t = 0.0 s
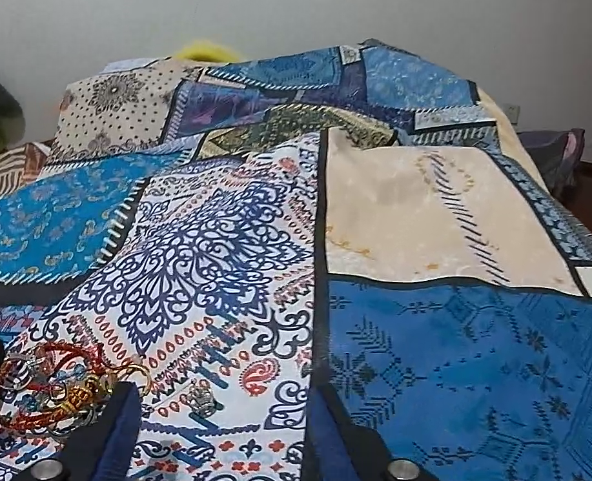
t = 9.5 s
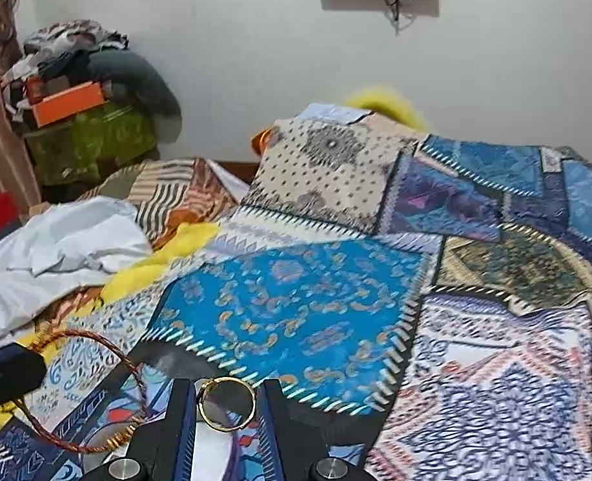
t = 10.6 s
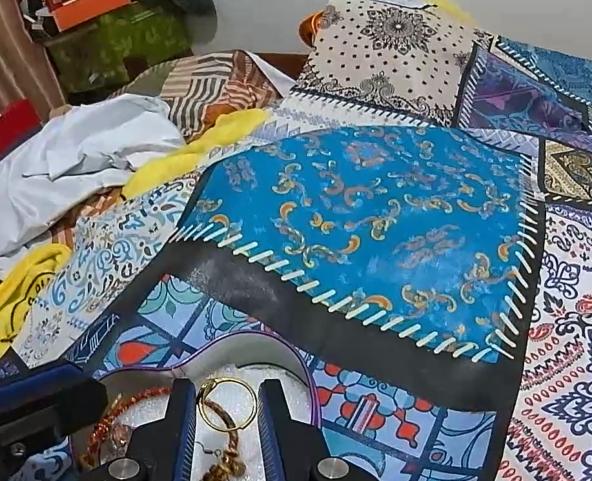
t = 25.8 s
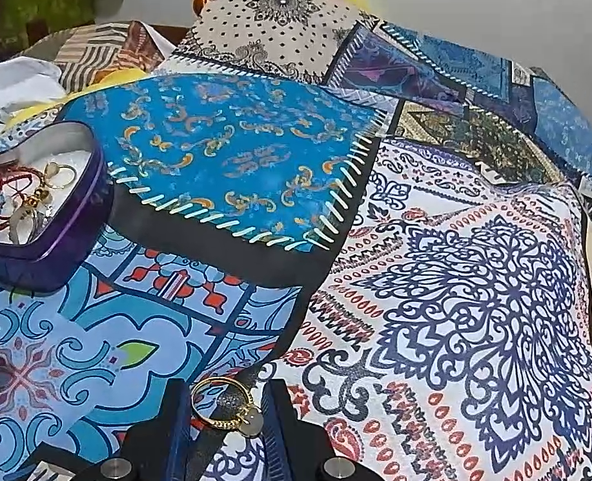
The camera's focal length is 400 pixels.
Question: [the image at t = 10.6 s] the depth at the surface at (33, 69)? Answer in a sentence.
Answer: The camera is separated from the surface at (33, 69) by 131.2 centimeters.

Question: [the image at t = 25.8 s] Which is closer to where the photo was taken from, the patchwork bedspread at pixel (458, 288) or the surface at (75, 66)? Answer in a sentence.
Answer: Between the patchwork bedspread at pixel (458, 288) and the surface at (75, 66), the one more in the foreground is the patchwork bedspread at pixel (458, 288).

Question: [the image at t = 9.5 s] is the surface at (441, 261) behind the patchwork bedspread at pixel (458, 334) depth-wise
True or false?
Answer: True.

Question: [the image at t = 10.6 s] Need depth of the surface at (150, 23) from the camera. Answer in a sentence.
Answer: The surface at (150, 23) has a depth from the camera of 132.9 centimeters.

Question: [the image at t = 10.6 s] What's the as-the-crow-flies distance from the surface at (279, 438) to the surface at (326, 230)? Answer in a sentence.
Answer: A string stretched from the surface at (279, 438) to the surface at (326, 230) would measure 16.6 centimeters.

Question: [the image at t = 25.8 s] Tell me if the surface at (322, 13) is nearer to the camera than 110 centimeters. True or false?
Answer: True.

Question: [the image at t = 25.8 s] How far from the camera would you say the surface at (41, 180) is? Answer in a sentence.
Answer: The surface at (41, 180) sits 18.5 centimeters from the camera.

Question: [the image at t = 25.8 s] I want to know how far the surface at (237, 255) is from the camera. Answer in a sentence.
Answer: In camera coordinates, the surface at (237, 255) has a depth of 20.4 centimeters.

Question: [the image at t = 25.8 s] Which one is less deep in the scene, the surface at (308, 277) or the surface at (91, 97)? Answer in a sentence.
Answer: Comparing the surface at (308, 277) and the surface at (91, 97), the smaller distance from the camera belongs to the surface at (308, 277).

